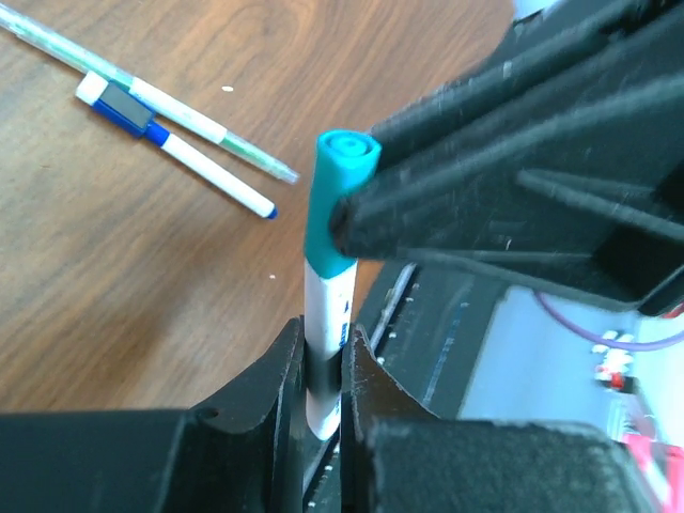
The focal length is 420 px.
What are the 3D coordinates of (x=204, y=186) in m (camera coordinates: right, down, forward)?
(-0.078, -0.040, 0.224)

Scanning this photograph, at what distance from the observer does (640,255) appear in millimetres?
99

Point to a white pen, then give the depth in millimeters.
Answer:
(324,321), 113 millimeters

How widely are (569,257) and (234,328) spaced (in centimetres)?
17.7

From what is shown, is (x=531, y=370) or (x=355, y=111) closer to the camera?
(x=355, y=111)

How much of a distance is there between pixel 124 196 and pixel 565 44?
18.9 centimetres

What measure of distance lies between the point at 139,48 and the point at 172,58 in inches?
0.64

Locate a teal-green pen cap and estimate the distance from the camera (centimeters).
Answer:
(327, 201), 8.6 centimeters

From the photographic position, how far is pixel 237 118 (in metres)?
0.241

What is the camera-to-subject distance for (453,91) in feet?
0.281

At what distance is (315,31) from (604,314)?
61.8 centimetres

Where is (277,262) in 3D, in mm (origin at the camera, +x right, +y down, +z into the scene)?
(-43, 1, 252)

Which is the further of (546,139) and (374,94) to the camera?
(374,94)

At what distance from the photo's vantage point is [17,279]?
16.6cm

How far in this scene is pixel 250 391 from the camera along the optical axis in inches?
3.31

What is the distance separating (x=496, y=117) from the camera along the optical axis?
3.11 inches

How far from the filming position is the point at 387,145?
8.6 centimetres

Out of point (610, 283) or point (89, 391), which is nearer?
point (610, 283)

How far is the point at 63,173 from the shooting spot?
0.179 m
